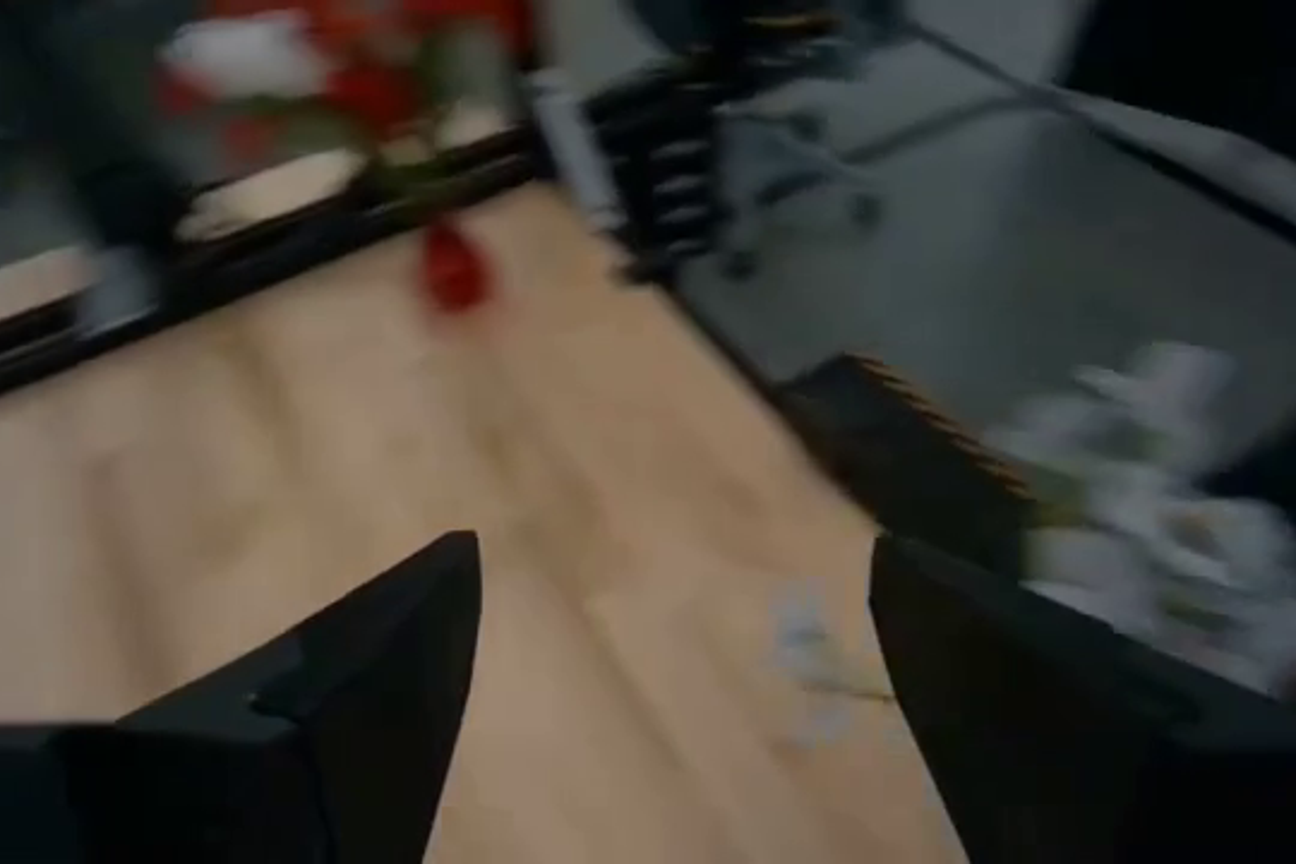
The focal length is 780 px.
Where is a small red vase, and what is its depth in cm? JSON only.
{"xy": [457, 272], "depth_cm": 66.7}
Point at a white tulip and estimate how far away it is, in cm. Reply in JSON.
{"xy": [243, 58], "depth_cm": 40.3}
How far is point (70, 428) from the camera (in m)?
0.634
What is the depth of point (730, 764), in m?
0.446
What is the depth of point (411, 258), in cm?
73.9
